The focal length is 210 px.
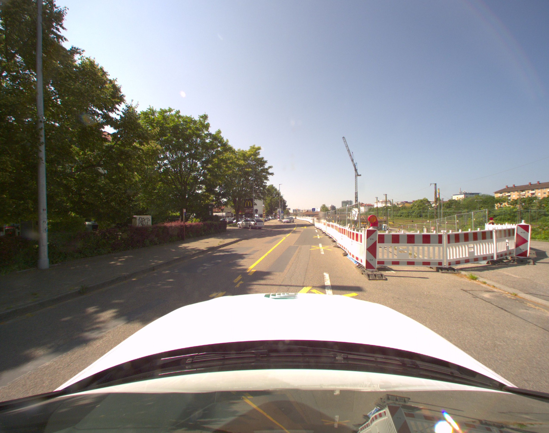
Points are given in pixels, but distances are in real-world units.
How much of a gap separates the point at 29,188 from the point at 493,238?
1431 centimetres

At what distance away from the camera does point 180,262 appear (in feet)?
25.3

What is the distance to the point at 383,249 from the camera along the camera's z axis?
30.3 feet

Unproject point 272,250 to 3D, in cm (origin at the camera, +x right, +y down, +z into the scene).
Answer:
(-26, 160, 953)

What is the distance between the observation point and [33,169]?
6.45 metres

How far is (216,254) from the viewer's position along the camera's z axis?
9059 mm

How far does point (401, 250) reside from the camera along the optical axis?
28.9 feet

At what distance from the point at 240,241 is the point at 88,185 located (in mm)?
8140

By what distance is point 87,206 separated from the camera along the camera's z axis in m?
8.85

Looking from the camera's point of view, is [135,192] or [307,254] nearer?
[307,254]

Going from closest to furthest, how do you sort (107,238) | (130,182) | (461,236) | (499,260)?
(461,236) < (499,260) < (107,238) < (130,182)

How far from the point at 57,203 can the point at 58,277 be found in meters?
3.38

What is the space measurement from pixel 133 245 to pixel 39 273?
390 centimetres

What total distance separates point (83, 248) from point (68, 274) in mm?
2247

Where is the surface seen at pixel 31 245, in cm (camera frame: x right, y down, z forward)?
(-713, 88, 594)

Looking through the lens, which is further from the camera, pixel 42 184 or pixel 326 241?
pixel 326 241

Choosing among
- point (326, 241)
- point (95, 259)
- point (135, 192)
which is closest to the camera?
point (95, 259)

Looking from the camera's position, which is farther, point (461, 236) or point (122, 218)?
point (122, 218)

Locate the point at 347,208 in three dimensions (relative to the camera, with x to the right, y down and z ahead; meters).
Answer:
(3.47, -0.34, 10.37)

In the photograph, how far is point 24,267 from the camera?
5765 millimetres

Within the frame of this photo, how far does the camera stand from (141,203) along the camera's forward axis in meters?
9.74

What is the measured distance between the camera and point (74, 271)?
579 centimetres

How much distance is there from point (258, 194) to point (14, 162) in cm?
3159
